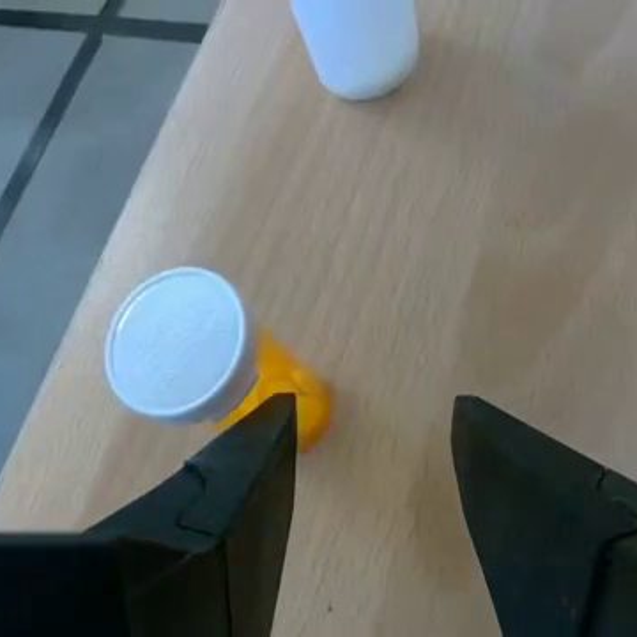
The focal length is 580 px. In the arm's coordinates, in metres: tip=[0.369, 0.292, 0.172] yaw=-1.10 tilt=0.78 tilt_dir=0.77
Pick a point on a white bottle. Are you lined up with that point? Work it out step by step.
White bottle: at (356, 43)
Going straight down, the gripper lands at: (412, 450)
Gap right in the image ≈ -0.005 m
Gap up in the image ≈ 0.107 m
Image right, in the arm's axes = (cos(yaw), sin(yaw)) = (cos(-1.10), sin(-1.10)) = (0.454, -0.891)
Image up, in the arm's axes = (-sin(yaw), cos(yaw)) = (0.891, 0.454)
Move = gap right · image right + gap up · image up = -0.005 · (0.454, -0.891) + 0.107 · (0.891, 0.454) = (0.093, 0.053) m
Goal = tip + move = (0.369, 0.292) + (0.093, 0.053) = (0.462, 0.345) m
Length of the move = √(0.093² + 0.053²) = 0.107 m
Lined up (within 0.02 m)? 0.107 ≥ 0.02, so no
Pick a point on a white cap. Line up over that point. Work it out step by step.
White cap: at (188, 354)
Going straight down, the gripper lands at: (412, 450)
Gap right in the image ≈ -0.026 m
Gap up in the image ≈ 0.006 m
Image right, in the arm's axes = (cos(yaw), sin(yaw)) = (cos(-1.10), sin(-1.10)) = (0.454, -0.891)
Image up, in the arm's axes = (-sin(yaw), cos(yaw)) = (0.891, 0.454)
Move = gap right · image right + gap up · image up = -0.026 · (0.454, -0.891) + 0.006 · (0.891, 0.454) = (-0.006, 0.026) m
Goal = tip + move = (0.369, 0.292) + (-0.006, 0.026) = (0.363, 0.318) m
Length of the move = √((-0.006)² + 0.026²) = 0.027 m
Lined up already (within 0.02 m)? 0.027 ≥ 0.02, so no
